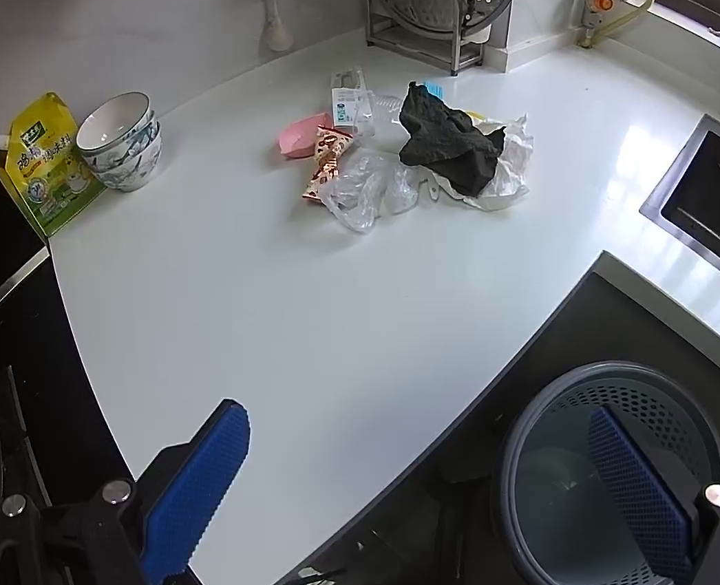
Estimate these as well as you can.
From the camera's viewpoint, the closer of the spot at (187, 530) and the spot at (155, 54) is the spot at (187, 530).
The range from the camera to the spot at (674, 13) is 0.567 metres.
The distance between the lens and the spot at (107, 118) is 0.485 metres.
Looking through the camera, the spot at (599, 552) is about 0.443 metres away.
